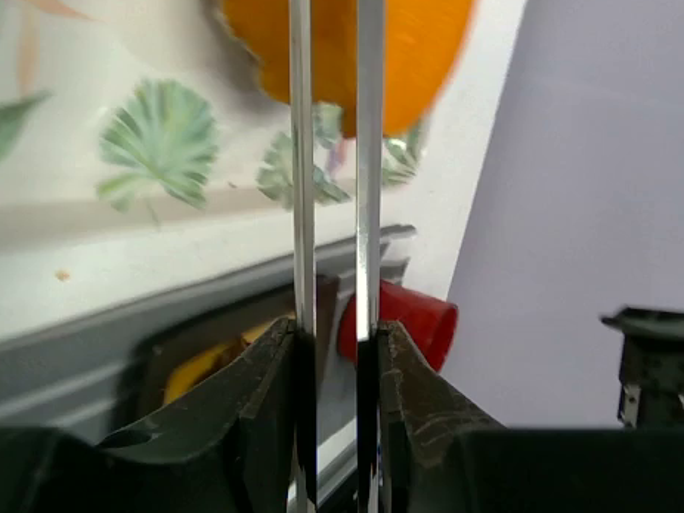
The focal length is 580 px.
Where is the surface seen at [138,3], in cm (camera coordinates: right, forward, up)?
(-8.1, 23.2, 10.0)

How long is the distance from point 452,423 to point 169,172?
22.9 cm

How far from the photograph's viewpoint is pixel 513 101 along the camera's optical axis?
32.59 inches

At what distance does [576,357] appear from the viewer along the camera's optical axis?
0.85 metres

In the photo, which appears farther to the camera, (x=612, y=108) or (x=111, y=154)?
(x=612, y=108)

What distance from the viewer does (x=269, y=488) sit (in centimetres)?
10.6

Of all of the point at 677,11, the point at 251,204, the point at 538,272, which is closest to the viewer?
the point at 251,204

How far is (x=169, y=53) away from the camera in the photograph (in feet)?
0.83

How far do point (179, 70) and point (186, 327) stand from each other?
12.6 cm

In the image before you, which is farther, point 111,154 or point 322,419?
point 322,419

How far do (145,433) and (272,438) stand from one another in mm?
36

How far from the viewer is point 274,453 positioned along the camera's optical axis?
109mm

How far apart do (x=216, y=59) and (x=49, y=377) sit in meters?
0.16

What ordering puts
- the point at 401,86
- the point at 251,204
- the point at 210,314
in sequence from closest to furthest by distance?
the point at 401,86 → the point at 210,314 → the point at 251,204

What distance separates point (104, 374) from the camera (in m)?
0.28

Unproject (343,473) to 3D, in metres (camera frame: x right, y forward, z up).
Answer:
(0.002, 0.684, -0.258)

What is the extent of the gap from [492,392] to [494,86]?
479 millimetres

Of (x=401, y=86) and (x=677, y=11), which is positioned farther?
(x=677, y=11)

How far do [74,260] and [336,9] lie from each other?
0.15 m

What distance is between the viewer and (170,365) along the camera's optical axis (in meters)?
0.30

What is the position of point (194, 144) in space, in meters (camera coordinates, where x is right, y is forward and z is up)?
(-0.072, 0.286, 0.055)

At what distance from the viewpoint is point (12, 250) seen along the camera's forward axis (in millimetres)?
224

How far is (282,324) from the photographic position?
140 millimetres
